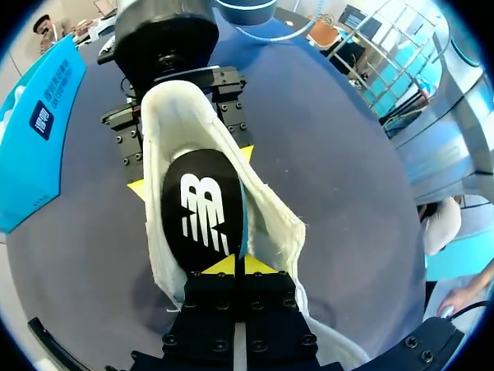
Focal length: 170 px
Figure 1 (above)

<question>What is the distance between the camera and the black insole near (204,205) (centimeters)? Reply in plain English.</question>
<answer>10.8 centimetres from the camera.</answer>
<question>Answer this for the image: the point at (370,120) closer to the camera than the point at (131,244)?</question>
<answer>no</answer>
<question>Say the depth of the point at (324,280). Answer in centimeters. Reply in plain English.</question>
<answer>That's 18.2 centimetres.</answer>
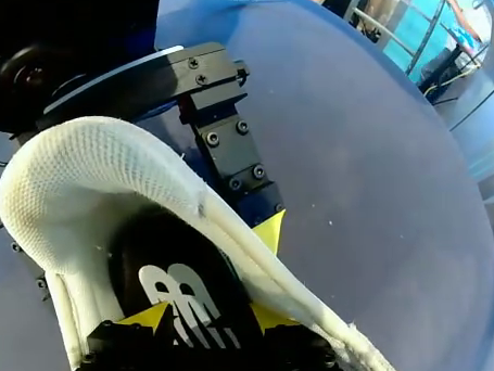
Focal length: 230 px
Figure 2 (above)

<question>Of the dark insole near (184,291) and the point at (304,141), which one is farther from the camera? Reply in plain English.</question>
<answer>The point at (304,141), it's more distant.</answer>
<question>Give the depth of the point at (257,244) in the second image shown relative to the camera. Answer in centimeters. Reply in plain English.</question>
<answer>6.6 centimetres, roughly.</answer>
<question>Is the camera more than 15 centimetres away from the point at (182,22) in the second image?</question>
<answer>yes</answer>
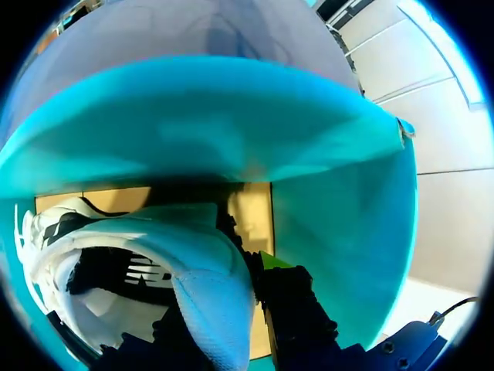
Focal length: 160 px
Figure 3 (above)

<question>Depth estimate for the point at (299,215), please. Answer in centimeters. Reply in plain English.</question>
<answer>It's 12.2 centimetres away.</answer>
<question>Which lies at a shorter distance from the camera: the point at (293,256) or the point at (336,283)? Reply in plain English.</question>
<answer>It looks like the point at (336,283) is nearer.</answer>
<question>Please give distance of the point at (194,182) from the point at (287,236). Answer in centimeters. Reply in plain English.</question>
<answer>It's about 9.5 centimetres.</answer>
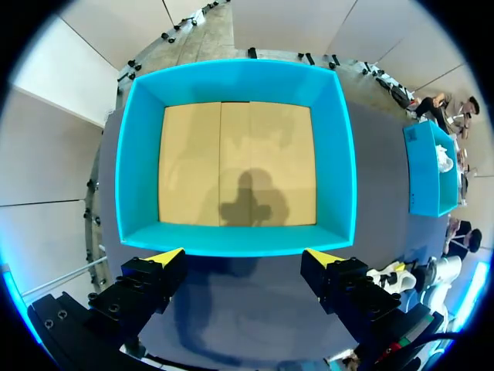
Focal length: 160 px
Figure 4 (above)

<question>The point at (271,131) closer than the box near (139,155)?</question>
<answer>no</answer>
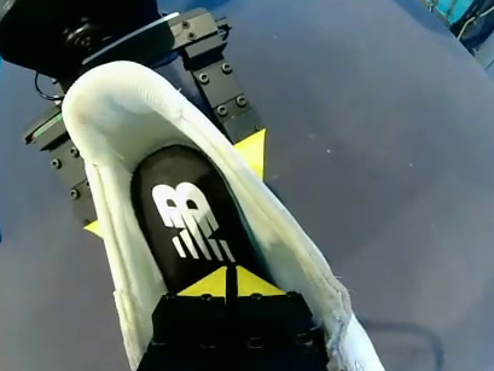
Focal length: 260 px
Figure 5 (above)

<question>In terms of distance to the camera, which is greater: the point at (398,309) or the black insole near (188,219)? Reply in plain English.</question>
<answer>It's the point at (398,309).</answer>
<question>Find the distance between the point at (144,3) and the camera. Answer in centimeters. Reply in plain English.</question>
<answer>I'd estimate 7.8 centimetres.</answer>
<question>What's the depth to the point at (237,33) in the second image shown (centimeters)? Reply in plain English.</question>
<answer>It's roughly 24.2 centimetres from the lens.</answer>
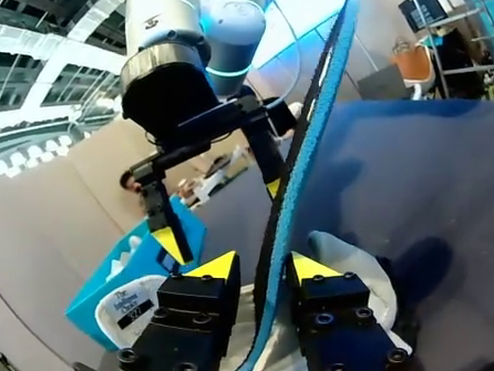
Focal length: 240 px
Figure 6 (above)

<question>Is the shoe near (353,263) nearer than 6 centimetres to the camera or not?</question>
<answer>no</answer>
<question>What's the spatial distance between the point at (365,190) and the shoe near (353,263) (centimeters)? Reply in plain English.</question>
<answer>I get 24.1 centimetres.</answer>
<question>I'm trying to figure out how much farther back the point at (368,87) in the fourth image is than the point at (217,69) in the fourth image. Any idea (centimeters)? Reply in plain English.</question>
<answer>Around 93.4 centimetres deeper.</answer>
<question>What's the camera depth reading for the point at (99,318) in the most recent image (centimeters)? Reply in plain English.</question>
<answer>11.7 centimetres.</answer>
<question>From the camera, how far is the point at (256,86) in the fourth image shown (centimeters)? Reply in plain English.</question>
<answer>That's 28.1 centimetres.</answer>
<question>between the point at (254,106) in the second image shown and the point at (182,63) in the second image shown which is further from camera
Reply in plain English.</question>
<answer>It would be the point at (254,106) in the second image shown.</answer>
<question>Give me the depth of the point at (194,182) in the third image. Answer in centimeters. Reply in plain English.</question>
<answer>Depth: 13.6 centimetres.</answer>
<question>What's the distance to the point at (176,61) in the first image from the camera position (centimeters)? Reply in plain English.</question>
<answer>Close to 9.7 centimetres.</answer>
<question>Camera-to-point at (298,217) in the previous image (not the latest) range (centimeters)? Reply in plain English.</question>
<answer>The camera is 18.1 centimetres from the point at (298,217) in the previous image (not the latest).</answer>
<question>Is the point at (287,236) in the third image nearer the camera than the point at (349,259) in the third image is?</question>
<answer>no</answer>
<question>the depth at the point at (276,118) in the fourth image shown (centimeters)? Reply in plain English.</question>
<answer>Roughly 33.9 centimetres from the viewpoint.</answer>
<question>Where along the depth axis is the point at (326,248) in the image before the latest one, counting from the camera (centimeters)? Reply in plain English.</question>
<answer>Somewhere near 17.5 centimetres.</answer>
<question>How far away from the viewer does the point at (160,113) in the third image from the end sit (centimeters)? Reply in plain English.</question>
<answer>Maybe 31.7 centimetres.</answer>
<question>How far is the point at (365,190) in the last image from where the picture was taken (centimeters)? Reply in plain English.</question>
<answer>Maybe 33.0 centimetres.</answer>
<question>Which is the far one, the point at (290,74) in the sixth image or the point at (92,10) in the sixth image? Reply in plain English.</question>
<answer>the point at (92,10) in the sixth image</answer>
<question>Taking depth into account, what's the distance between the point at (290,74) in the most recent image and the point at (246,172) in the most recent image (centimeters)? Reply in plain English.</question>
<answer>~128.9 centimetres</answer>
